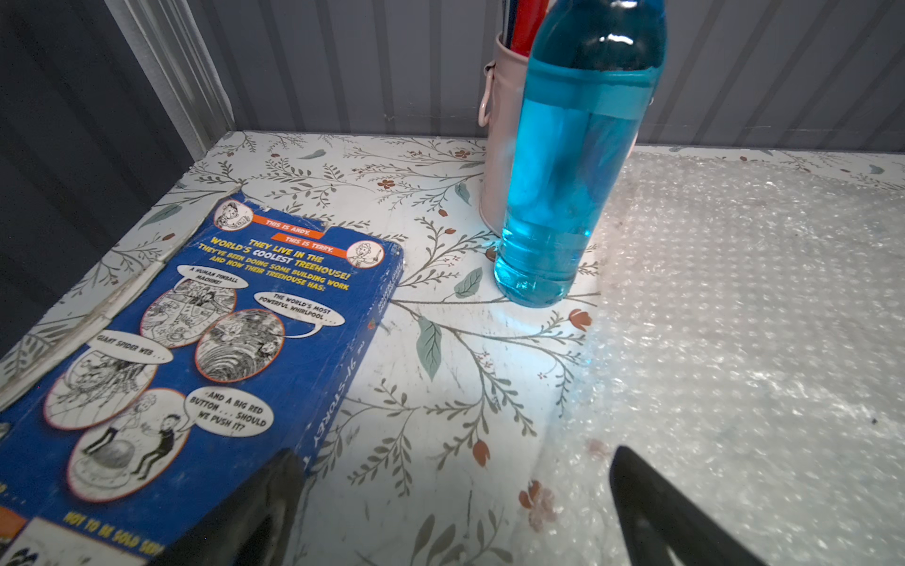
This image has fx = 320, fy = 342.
**Which way should you move, and how far in each direction, so you point directly at the blue bottle at (598, 52)?
A: right: 2.1in, up: 4.2in B: left: 2.1in, up: 4.2in C: right: 2.1in, down: 4.2in D: left: 2.1in, down: 4.2in**
A

**How far ahead along the tool axis is the blue bottle at (598, 52) from the TCP?
A: 5.9in B: 3.1in C: 21.3in D: 11.2in**
B

